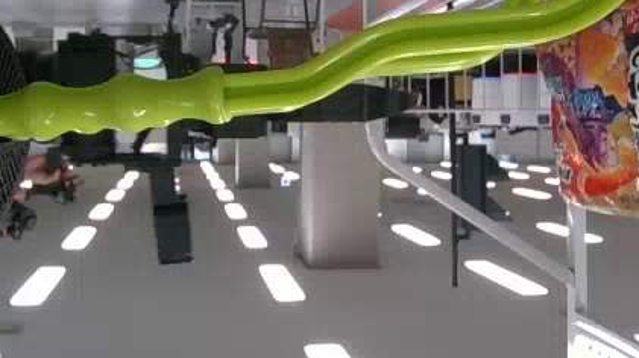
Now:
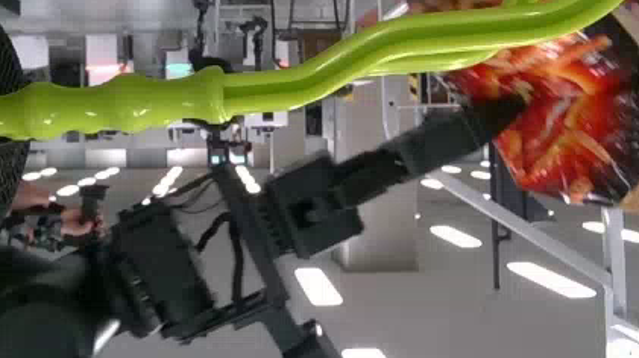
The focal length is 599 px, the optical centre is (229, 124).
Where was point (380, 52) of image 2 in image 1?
moved
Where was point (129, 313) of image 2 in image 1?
moved
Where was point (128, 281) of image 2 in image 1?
moved
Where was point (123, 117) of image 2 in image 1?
moved
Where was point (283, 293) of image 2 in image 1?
moved
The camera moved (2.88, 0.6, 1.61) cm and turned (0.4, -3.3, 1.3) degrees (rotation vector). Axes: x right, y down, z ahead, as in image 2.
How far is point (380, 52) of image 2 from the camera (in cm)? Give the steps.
Same point in image 1: it moved, so can't triangulate
Depth by eye ≈ 15.7 cm
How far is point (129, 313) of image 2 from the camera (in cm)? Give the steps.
Same point in image 1: it moved, so can't triangulate
Depth by eye ≈ 39.6 cm
